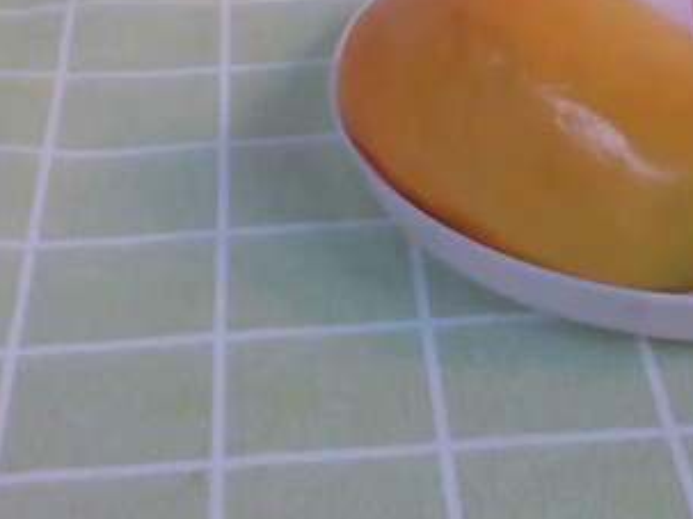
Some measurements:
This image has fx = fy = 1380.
**I'd like the distance from the camera to pixel <641, 245>.
A. 0.288 metres
B. 0.419 metres**
A.

**depth from camera for pixel <172, 8>
A. 0.661 metres
B. 0.303 metres
C. 0.448 metres**
C.

**Pixel <97, 266> vs pixel <282, 94>: is the first one nearer the camera?
A. No
B. Yes**
B.

**What distance is pixel <170, 117> from the camera at?
A. 0.397 metres
B. 0.812 metres**
A.

**how far away is pixel <17, 440> from the camera in this shot
A. 0.531 metres
B. 0.169 metres
C. 0.095 metres
D. 0.299 metres**
D.

**is pixel <19, 506> closer than 0.13 metres to the camera
A. Yes
B. No**
B.

